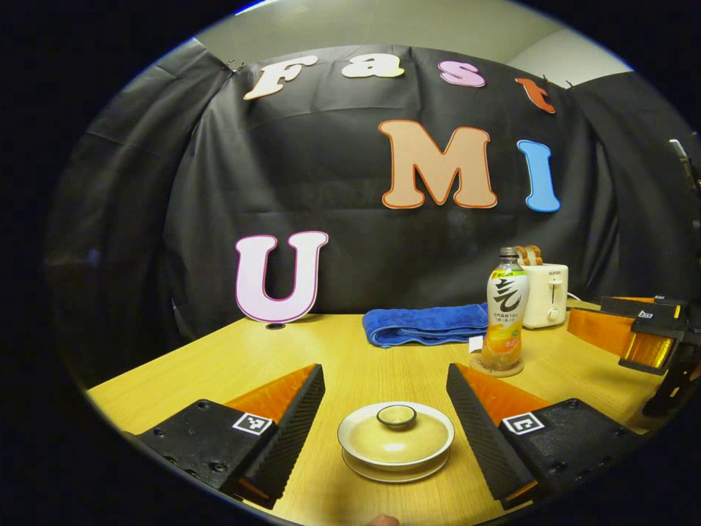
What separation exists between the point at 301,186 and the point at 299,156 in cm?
11.7

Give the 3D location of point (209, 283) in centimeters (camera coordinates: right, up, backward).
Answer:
(-46.2, -7.1, -65.8)

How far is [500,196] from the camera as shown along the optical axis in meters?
0.565

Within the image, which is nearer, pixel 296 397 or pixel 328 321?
pixel 296 397

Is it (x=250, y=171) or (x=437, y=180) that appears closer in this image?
(x=437, y=180)

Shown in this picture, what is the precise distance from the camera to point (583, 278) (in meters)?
0.513

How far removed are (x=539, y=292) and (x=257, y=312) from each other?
2.373 ft

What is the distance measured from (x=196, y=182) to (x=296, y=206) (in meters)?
0.395

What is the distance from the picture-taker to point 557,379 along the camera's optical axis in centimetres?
17.8

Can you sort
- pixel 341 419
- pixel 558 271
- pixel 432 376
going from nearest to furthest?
1. pixel 341 419
2. pixel 432 376
3. pixel 558 271

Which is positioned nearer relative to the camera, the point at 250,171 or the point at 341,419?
the point at 341,419

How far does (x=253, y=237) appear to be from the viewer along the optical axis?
27.54 inches

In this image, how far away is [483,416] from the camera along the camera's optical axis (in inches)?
2.61

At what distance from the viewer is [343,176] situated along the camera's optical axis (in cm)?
64.2

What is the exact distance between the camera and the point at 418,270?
63.2 cm

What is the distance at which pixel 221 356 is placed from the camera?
37.5cm

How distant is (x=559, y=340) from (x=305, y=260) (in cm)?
67.5

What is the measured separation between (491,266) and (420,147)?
452 millimetres

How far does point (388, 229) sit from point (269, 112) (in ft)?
2.228

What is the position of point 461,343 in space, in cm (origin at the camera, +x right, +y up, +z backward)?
(20.8, -17.7, -38.7)

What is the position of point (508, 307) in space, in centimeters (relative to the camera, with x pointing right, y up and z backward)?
(19.8, -6.4, -24.2)

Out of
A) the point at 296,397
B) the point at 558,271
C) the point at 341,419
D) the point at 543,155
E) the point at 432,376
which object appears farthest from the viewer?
the point at 543,155

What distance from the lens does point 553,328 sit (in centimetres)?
35.0
